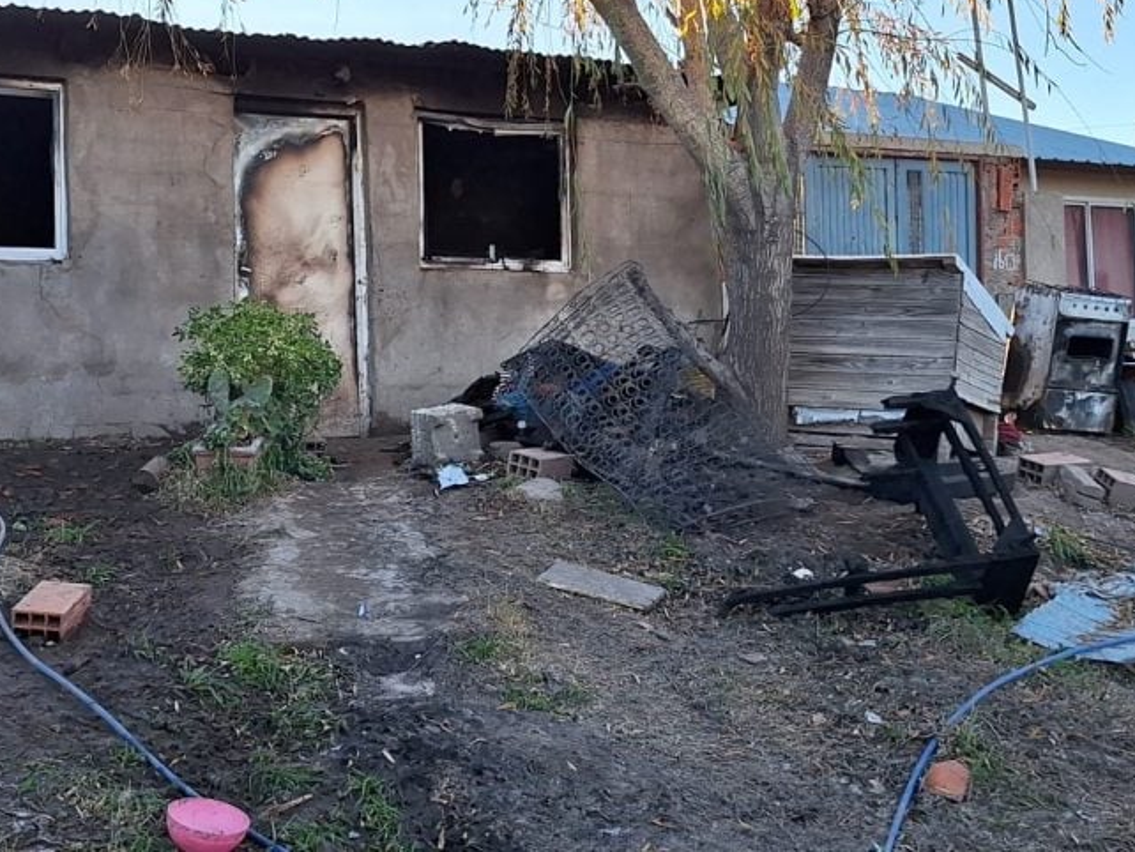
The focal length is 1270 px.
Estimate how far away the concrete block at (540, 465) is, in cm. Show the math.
Opposite edges: (506, 461), (574, 466)
Physical span ≈ 36.6 cm
Span in pixels = √((574 - 506)² + (466 - 461)²) = 68 px
Distance = focal length · physical span / span in pixels = 1270 · 36.6 / 68 = 683.6 cm
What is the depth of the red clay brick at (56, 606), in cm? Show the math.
Opposite edges: (10, 610), (89, 610)
Physical span ≈ 30.1 cm
Span in pixels = 89 - 10 = 79 px
Distance = focal length · physical span / span in pixels = 1270 · 30.1 / 79 = 483.9 cm
